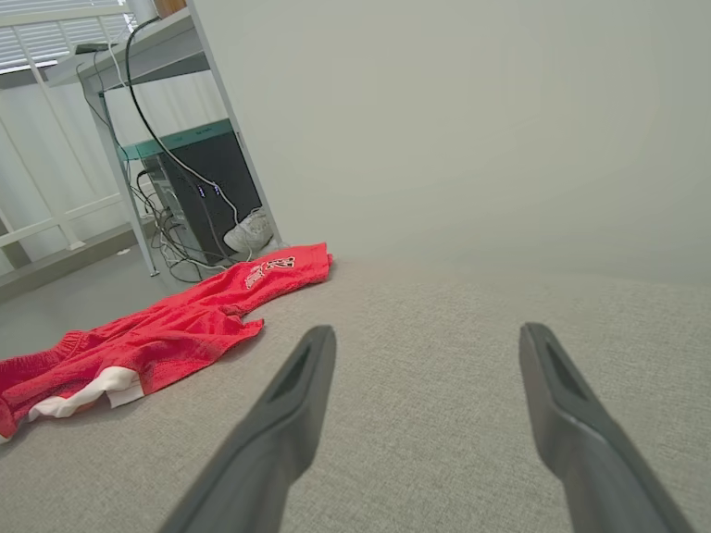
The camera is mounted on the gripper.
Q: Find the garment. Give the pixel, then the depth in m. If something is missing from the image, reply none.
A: [143, 345], 0.390 meters
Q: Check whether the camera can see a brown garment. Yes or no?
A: no
